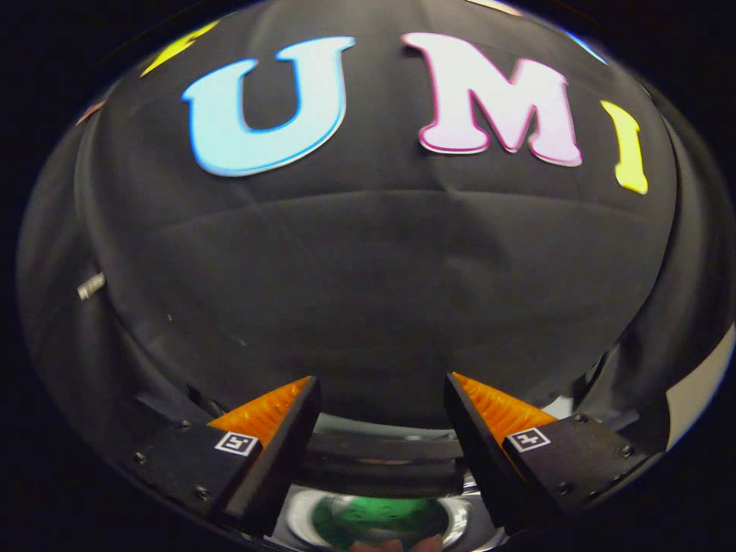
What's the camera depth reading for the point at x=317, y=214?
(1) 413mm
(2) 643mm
1
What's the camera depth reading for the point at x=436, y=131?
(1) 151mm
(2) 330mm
2
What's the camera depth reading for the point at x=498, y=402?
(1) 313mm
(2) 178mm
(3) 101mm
3
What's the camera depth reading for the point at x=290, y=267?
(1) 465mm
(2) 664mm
1
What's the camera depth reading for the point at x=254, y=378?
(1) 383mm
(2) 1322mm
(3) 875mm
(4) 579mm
4
